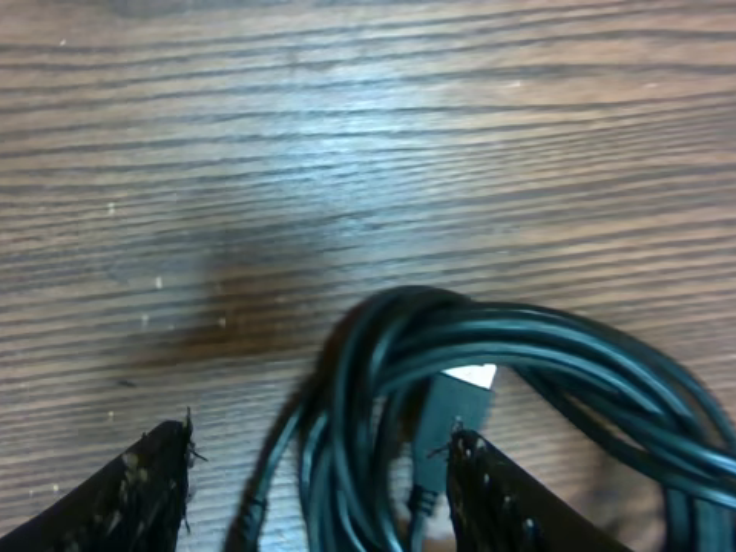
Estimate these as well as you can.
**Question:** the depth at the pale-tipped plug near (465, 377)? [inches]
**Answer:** Approx. 5.1 inches

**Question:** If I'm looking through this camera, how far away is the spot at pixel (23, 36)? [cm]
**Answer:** Approx. 11.8 centimeters

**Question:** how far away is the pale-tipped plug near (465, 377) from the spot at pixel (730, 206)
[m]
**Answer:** Approx. 0.100 meters

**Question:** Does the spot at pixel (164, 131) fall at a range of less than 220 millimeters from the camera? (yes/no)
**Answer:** Yes

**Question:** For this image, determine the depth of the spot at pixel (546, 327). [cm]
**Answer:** Approx. 12.7 centimeters

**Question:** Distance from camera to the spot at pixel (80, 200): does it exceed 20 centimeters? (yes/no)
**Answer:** No

